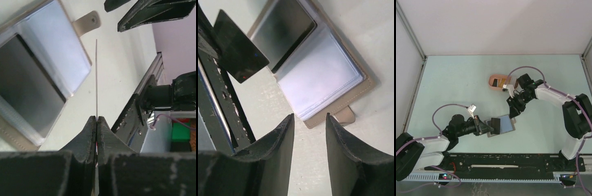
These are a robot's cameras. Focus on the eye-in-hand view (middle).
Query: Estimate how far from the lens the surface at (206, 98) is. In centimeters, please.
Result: roughly 35.8 centimeters
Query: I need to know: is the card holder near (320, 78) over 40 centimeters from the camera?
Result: no
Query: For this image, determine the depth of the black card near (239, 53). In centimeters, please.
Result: roughly 17.1 centimeters
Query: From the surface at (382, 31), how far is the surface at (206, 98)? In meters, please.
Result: roughly 0.329 meters
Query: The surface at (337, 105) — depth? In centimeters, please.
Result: roughly 19.5 centimeters
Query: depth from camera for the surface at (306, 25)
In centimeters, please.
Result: roughly 18.8 centimeters
